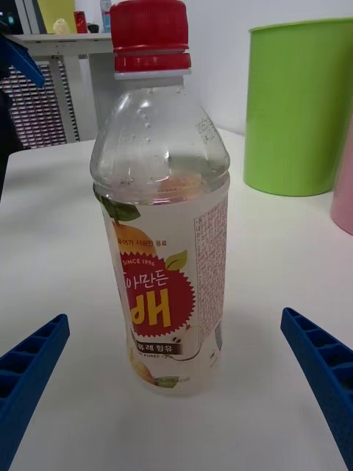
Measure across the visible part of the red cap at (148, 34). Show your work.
Physical size ≈ 2.9 cm
Opposite edges: (112, 36), (188, 32)
Size in pixels = sqrt((188 - 112)^2 + (36 - 32)^2) = 76 px
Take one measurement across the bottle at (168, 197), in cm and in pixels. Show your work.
Physical size ≈ 6.0 cm
Opposite edges: (97, 197), (226, 197)
Size in pixels = 226 - 97 = 129 px
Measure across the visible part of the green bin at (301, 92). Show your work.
Physical size ≈ 21.8 cm
Opposite edges: (295, 195), (303, 22)
Size in pixels = sqrt((303 - 295)^2 + (195 - 22)^2) = 173 px
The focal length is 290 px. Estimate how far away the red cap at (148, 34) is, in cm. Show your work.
Depth = focal length * physical size / size in pixels = 290 * 2.9 / 76 = 11.1 cm
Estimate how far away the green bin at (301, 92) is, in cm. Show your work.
Depth = focal length * physical size / size in pixels = 290 * 21.8 / 173 = 36.5 cm
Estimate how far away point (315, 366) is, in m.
0.103
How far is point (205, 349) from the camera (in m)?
0.177
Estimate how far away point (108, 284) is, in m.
0.290
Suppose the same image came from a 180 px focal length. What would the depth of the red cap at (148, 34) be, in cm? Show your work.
Depth = focal length * physical size / size in pixels = 180 * 2.9 / 76 = 6.9 cm
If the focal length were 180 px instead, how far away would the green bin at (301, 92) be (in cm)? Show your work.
Depth = focal length * physical size / size in pixels = 180 * 21.8 / 173 = 22.7 cm
